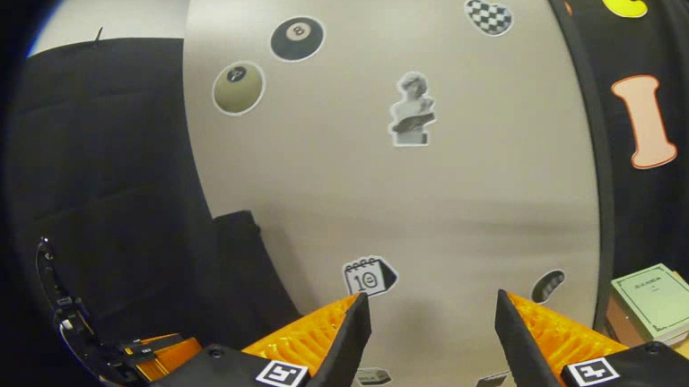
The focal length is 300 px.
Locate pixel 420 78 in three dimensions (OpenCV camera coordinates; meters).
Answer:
(0.056, -0.105, 0.207)

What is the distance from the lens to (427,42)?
200 millimetres

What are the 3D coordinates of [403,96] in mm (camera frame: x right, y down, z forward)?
(43, -87, 210)

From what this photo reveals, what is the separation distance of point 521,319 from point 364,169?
163 millimetres

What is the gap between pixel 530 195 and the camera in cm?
21.8

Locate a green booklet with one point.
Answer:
(660, 300)

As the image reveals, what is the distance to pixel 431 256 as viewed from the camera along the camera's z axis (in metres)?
0.234

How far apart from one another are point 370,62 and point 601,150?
24.9cm

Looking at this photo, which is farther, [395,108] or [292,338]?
[395,108]

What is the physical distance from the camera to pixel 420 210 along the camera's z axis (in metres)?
0.227

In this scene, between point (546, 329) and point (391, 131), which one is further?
point (391, 131)

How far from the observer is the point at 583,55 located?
179mm

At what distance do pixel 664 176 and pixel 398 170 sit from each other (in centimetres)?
86.9

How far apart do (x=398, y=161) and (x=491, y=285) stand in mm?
164

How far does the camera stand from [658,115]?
1.332 ft

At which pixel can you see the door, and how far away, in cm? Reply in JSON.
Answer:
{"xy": [411, 192], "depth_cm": 22.4}

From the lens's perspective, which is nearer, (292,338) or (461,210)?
(292,338)

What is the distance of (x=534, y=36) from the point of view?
186 millimetres

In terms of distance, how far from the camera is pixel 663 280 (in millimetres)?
321
